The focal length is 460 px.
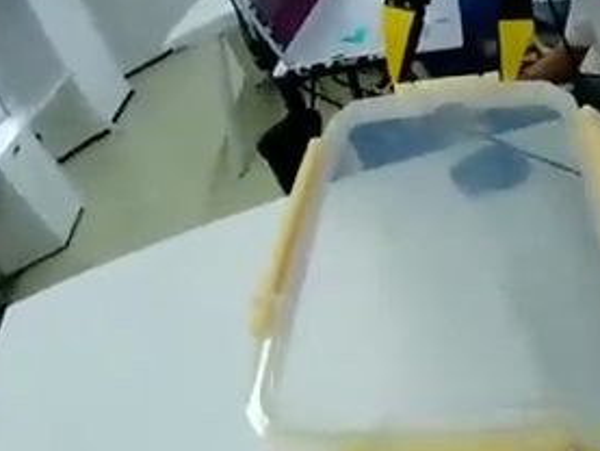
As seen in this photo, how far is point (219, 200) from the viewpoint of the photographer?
6.792 ft

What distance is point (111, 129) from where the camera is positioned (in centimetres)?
348.2

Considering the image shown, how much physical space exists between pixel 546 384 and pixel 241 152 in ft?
6.980

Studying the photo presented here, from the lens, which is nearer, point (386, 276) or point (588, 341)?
point (588, 341)

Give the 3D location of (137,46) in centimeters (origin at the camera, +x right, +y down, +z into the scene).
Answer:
(-184.1, -181.7, 438.5)

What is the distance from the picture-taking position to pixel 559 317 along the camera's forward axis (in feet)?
0.437

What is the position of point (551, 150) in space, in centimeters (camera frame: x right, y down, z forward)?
(11.2, -3.6, 18.3)

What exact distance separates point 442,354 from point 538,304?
39mm

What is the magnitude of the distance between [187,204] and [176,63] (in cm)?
218.6

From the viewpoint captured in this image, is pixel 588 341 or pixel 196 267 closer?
pixel 588 341

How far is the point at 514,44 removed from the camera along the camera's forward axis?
8.74 inches

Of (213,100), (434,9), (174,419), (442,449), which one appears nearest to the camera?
(442,449)

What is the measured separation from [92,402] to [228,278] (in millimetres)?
280

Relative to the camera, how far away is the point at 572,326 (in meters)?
0.128

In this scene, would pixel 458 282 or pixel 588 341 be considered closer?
pixel 588 341

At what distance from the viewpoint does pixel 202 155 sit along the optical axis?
2.425 meters

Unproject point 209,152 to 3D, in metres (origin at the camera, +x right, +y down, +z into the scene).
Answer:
(-0.502, -0.379, 2.407)

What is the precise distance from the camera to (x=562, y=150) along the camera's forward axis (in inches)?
7.07

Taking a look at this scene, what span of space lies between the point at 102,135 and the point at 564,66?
346.4cm

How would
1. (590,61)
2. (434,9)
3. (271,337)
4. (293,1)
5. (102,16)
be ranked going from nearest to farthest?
(271,337)
(434,9)
(293,1)
(590,61)
(102,16)

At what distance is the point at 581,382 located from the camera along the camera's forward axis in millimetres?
113

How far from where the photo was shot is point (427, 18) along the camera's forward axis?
0.580 m

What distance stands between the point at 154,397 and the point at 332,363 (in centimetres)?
45.7
